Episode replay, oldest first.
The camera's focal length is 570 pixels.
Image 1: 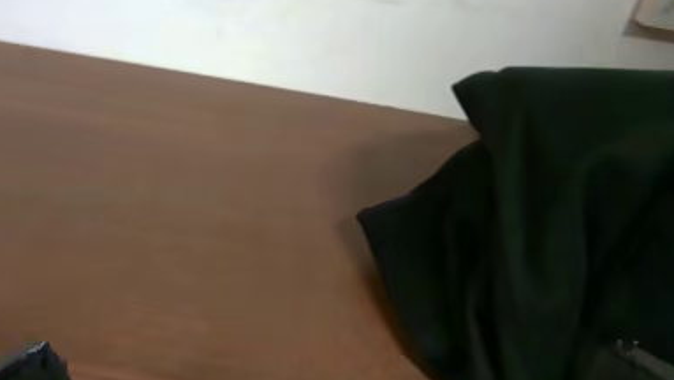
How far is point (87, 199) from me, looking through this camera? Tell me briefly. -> The camera is 394 mm from point (87, 199).
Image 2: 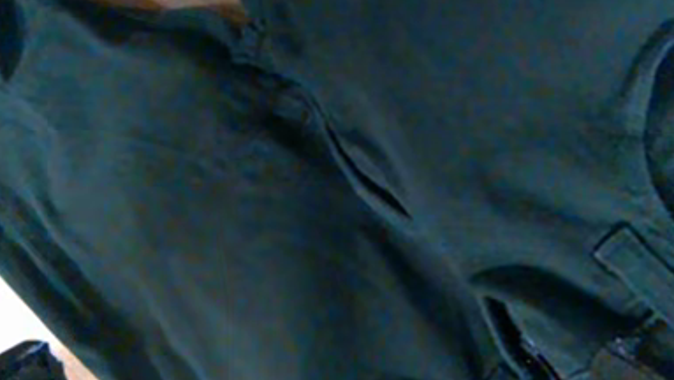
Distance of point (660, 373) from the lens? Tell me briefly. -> About 81 mm.
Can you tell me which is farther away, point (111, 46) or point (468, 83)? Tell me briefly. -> That's point (111, 46).
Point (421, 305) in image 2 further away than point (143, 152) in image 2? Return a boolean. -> false
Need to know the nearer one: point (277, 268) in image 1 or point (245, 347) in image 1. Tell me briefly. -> Point (245, 347) in image 1, by the look of it.
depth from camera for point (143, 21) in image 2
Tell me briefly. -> It's 358 mm away.
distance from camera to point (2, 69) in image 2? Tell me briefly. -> About 398 mm.
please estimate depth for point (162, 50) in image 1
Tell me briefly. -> Estimated at 591 mm.
